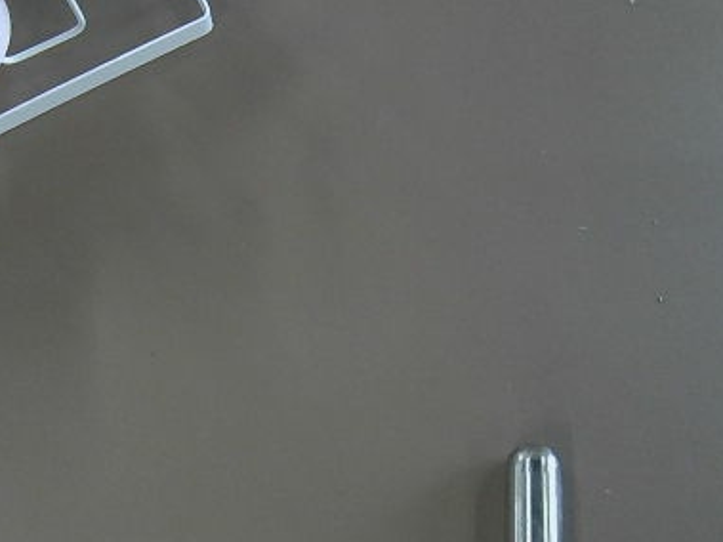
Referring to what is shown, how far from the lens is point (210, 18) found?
0.447m

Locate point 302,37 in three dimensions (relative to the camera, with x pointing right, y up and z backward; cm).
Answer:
(-3.0, 11.5, -44.8)

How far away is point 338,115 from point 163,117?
0.280 ft

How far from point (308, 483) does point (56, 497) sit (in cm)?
11.4

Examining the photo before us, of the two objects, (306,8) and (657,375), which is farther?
(306,8)

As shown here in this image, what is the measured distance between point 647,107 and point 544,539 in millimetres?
216

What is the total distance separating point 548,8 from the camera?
46.0 cm

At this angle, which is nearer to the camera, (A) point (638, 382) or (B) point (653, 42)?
(A) point (638, 382)

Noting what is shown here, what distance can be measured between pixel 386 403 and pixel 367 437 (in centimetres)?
1.8

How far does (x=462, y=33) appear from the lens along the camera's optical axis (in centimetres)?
45.4

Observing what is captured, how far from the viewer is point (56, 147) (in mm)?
428

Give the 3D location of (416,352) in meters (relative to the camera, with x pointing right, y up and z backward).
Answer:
(0.026, -0.038, -0.416)

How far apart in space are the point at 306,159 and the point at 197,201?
0.184ft

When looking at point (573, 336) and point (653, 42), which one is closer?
point (573, 336)

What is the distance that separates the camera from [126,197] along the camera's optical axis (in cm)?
42.4

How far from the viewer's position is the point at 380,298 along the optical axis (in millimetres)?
421

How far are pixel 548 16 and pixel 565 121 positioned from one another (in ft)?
0.182

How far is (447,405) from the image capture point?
16.18 inches

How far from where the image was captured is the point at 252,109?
0.438m

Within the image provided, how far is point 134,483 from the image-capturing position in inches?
15.50

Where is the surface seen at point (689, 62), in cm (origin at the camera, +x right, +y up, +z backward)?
(16.2, 10.3, -45.8)
